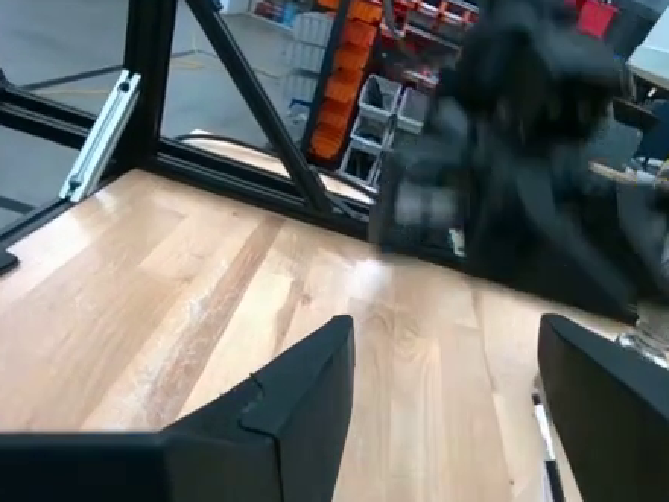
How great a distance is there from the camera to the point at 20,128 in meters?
0.58

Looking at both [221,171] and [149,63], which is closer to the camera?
[149,63]

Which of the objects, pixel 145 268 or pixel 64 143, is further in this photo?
pixel 64 143

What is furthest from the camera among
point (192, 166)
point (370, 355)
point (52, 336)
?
point (192, 166)

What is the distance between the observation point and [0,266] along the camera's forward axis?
1.272 ft

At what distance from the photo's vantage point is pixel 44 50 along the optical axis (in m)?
3.05

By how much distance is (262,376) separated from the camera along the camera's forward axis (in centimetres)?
7.6

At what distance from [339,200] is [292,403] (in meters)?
0.54

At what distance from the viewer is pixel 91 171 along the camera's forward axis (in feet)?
1.68

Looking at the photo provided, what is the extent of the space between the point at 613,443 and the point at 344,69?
239.4 centimetres

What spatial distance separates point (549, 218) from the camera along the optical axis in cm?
19.8

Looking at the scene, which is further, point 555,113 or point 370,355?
point 370,355

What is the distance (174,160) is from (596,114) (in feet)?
1.59

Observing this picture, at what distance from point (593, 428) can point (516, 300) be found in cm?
52.8

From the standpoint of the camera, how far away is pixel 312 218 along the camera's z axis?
59.1 centimetres

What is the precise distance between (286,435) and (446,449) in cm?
32.4

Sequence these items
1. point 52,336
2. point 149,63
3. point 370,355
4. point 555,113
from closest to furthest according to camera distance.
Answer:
point 555,113 < point 52,336 < point 370,355 < point 149,63

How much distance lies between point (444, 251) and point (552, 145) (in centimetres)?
35.8

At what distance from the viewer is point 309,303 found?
45.9 cm

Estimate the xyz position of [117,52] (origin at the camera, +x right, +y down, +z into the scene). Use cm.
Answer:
(-140.6, -130.4, 340.7)

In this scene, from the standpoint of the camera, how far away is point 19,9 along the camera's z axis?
3512 mm

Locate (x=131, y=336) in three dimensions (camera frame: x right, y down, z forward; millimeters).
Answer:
(-143, 61, 370)

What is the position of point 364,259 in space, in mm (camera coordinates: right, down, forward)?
(35, 10, 555)
